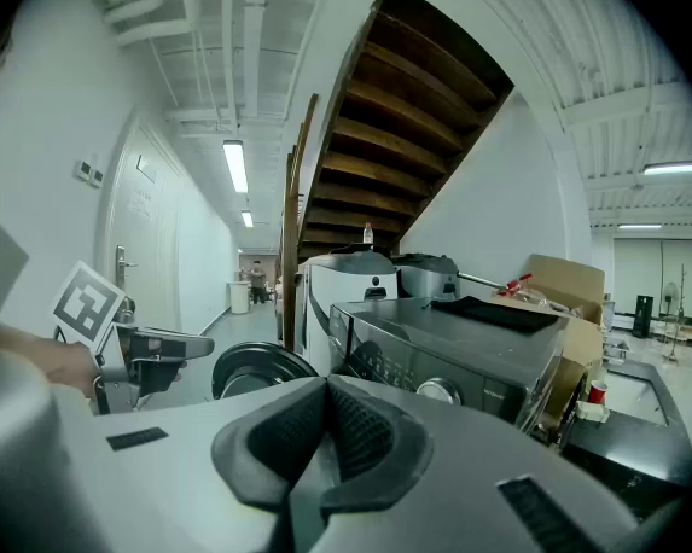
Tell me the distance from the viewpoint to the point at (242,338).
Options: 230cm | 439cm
230cm
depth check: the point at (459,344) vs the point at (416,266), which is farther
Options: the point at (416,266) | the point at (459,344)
the point at (416,266)
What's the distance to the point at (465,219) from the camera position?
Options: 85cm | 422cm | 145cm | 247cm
145cm
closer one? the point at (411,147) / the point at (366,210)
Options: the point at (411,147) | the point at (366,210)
the point at (411,147)
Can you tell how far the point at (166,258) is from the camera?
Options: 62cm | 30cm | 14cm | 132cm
132cm
